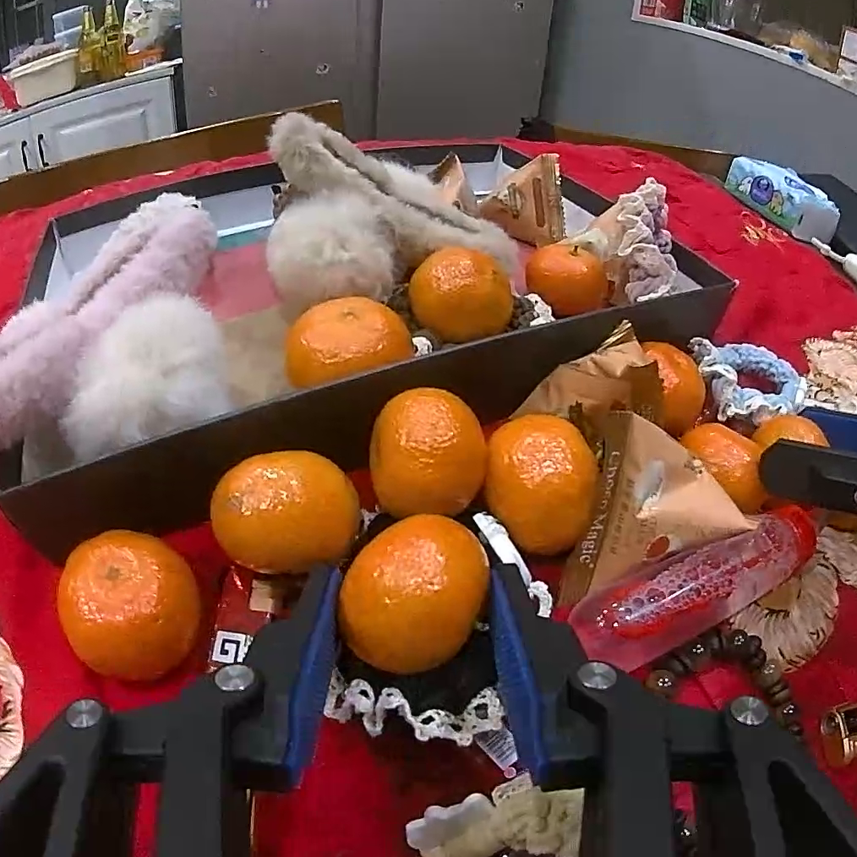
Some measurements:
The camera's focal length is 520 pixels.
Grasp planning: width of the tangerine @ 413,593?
30 mm
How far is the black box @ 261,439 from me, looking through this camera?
136 mm
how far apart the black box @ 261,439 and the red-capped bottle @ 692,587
125 mm
